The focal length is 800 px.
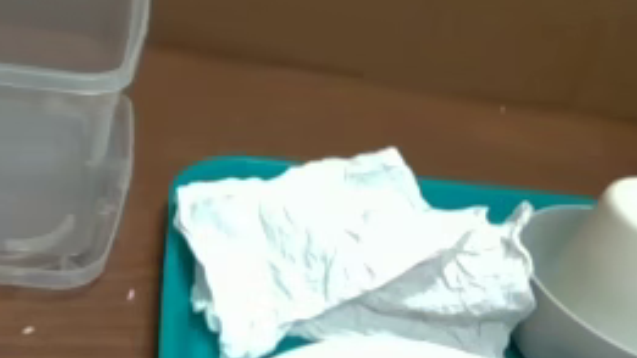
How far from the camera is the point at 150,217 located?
1.338ft

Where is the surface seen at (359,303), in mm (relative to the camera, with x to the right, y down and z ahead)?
(17, 55, 352)

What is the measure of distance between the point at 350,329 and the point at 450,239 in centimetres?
5.9

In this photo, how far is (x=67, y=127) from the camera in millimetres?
313

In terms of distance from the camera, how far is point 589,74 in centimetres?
65.2

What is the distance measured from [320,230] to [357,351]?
63mm

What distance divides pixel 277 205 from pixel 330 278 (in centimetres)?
4.8

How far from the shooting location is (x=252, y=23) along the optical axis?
0.61 m

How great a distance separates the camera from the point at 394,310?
0.35 meters

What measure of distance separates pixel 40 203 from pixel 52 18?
0.16m

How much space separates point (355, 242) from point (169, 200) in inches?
4.41

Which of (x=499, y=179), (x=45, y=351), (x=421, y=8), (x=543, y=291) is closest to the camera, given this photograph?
(x=45, y=351)

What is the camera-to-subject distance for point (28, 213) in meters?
0.34

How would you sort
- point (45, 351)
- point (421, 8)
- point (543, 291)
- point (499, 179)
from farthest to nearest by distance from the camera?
point (421, 8) → point (499, 179) → point (543, 291) → point (45, 351)

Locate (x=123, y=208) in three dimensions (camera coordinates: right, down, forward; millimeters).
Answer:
(-103, 15, 411)

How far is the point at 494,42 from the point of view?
24.80 inches

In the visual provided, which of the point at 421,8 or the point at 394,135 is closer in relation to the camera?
the point at 394,135

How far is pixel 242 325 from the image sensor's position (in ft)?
1.10

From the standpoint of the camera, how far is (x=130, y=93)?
1.726ft

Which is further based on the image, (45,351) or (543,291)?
(543,291)

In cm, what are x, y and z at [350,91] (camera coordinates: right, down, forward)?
(2.3, -6.7, 60.7)

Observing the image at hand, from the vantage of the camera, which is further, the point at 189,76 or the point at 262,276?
the point at 189,76

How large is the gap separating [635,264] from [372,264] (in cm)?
10.8
